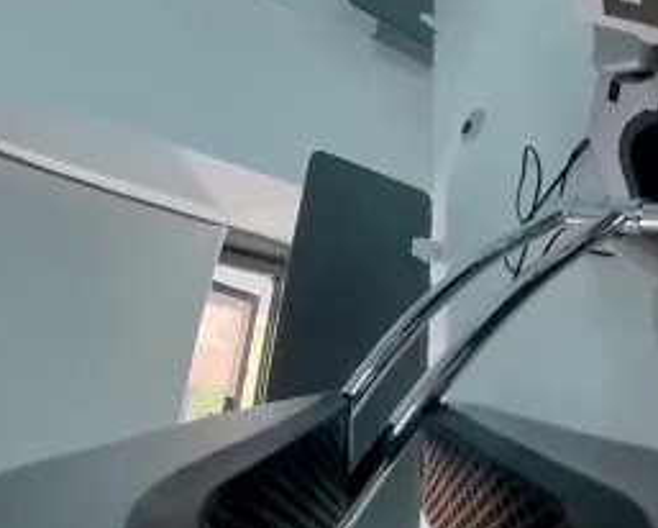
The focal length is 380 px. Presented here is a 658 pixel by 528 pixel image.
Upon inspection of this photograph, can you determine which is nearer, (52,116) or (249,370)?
(52,116)

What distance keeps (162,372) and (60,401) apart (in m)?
0.182

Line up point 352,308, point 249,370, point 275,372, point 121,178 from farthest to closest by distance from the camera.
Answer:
1. point 249,370
2. point 121,178
3. point 352,308
4. point 275,372

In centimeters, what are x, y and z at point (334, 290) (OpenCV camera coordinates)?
(0.7, 3.9, 55.4)

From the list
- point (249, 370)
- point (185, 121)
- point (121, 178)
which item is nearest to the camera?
point (185, 121)

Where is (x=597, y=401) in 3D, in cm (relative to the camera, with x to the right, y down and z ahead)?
(26.2, 14.7, 32.5)

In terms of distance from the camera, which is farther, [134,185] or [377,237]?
[134,185]

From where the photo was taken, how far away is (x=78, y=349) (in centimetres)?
63.5

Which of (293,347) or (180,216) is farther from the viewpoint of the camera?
(180,216)

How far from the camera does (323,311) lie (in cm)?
54.0

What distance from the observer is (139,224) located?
2.452 ft

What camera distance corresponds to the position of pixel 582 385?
347 mm

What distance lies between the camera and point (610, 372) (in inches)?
12.60

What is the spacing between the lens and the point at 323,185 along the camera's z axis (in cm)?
59.3

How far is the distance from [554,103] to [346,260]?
38.5 centimetres

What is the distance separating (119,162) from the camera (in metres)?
0.667

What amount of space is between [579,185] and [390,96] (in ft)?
1.905

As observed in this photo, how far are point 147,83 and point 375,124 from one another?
465 mm

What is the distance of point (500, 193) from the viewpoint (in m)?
0.536

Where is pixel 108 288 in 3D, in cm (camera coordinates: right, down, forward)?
(-40.8, 5.2, 69.0)

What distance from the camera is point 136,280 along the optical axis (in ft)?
2.346

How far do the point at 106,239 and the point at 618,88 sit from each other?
0.807 metres

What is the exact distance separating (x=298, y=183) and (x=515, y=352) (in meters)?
0.444
